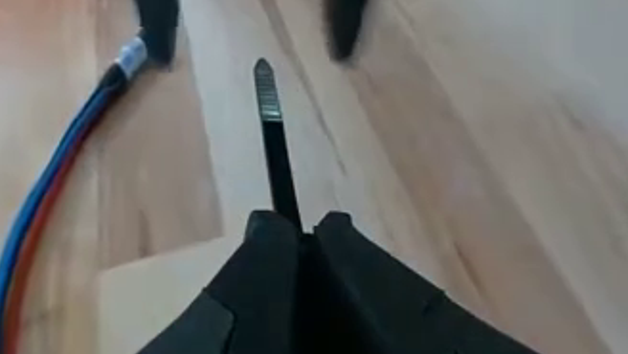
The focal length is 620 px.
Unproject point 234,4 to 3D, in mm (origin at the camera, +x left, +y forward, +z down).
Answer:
(38, 289, -82)

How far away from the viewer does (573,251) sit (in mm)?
181

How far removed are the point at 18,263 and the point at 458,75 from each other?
172 mm

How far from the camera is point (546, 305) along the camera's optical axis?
6.80 inches

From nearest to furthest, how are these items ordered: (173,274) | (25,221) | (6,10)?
(173,274)
(25,221)
(6,10)

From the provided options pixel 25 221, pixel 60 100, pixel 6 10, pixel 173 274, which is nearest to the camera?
pixel 173 274

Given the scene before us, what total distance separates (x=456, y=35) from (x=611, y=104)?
63 mm

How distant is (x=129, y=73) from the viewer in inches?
10.32

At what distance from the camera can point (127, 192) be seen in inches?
8.72

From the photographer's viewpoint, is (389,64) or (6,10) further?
(6,10)

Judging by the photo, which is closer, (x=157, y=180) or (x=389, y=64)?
(x=157, y=180)

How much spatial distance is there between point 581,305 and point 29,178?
194mm

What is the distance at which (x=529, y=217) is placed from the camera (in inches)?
7.51

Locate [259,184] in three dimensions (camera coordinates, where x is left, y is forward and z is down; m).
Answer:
(0.019, 0.215, 0.002)

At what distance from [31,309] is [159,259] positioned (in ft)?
0.147

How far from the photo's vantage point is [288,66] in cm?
25.3

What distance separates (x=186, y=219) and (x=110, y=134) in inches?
2.39

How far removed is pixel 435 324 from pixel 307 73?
0.189 meters

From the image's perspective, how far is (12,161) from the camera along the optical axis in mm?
243

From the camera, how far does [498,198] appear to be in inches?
7.75

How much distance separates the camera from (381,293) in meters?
0.076

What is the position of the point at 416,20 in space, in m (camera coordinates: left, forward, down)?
(-0.042, 0.259, -0.065)

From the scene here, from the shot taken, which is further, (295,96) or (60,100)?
(60,100)
